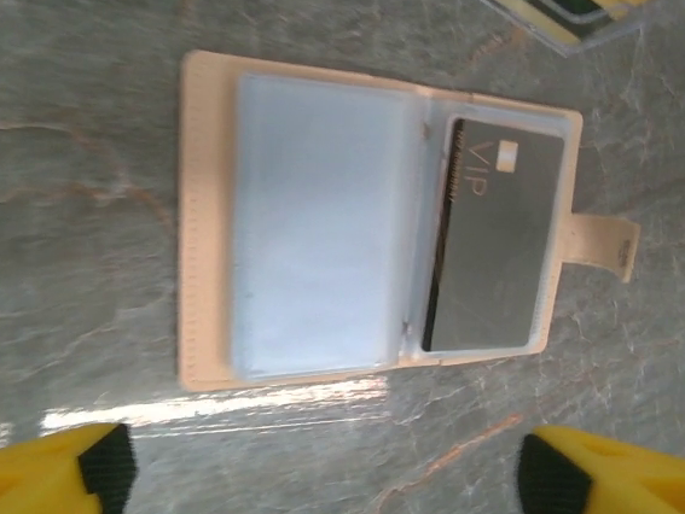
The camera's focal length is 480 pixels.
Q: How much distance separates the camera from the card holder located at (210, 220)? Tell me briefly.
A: Maybe 14.5 centimetres.
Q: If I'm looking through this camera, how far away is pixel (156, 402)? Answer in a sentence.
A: It's 15.1 centimetres away.
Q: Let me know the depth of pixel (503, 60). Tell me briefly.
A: Somewhere near 18.2 centimetres.
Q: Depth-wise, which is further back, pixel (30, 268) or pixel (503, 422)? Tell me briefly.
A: Farther: pixel (503, 422)
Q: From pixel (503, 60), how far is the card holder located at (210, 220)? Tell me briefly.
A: Just about 12.4 centimetres.
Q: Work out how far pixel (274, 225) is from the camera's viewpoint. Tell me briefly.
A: Looks like 15.0 centimetres.
